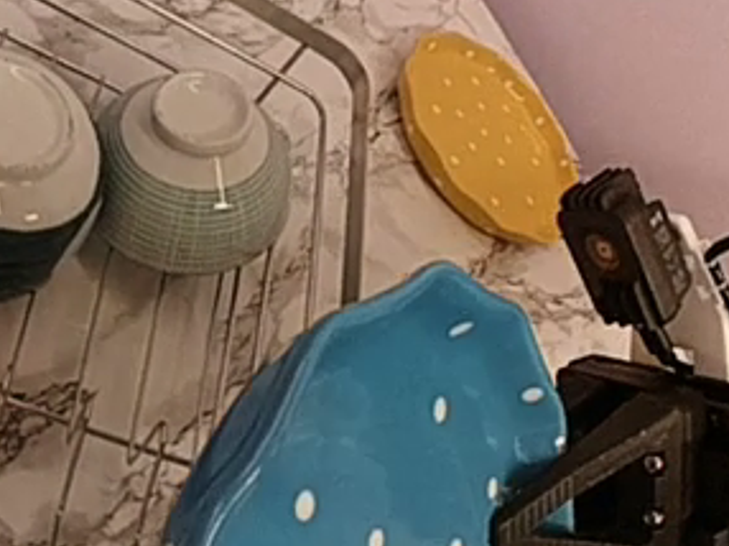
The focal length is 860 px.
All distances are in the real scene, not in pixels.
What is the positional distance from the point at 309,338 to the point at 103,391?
253 mm

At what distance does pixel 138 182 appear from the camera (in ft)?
1.238

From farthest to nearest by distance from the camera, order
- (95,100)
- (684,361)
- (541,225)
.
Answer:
(541,225), (95,100), (684,361)

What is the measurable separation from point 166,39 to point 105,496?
29.1cm

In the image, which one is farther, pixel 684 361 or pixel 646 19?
pixel 646 19

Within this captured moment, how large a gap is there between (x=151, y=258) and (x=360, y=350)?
0.707ft

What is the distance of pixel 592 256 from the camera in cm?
29.7

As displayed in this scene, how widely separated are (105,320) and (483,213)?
30.9cm

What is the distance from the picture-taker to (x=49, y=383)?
37.8 cm

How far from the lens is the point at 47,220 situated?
0.324 meters

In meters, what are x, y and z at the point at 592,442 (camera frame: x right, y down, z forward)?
(0.077, 0.057, 0.279)

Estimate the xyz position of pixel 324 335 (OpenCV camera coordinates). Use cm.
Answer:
(-0.8, 1.3, 17.6)

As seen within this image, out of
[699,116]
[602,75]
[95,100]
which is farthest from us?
[602,75]

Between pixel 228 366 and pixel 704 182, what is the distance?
0.523 meters

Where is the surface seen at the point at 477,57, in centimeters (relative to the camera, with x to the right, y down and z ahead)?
(9.9, -18.5, 72.5)

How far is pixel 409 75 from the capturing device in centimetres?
63.3

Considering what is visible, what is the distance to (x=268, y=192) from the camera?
0.406m

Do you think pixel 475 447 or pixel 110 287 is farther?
pixel 110 287

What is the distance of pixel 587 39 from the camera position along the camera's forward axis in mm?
808

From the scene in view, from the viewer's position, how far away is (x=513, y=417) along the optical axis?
26.4cm

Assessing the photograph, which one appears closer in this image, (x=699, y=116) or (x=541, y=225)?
(x=541, y=225)

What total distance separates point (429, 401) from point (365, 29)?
49.1 centimetres

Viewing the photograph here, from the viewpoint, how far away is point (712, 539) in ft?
0.929
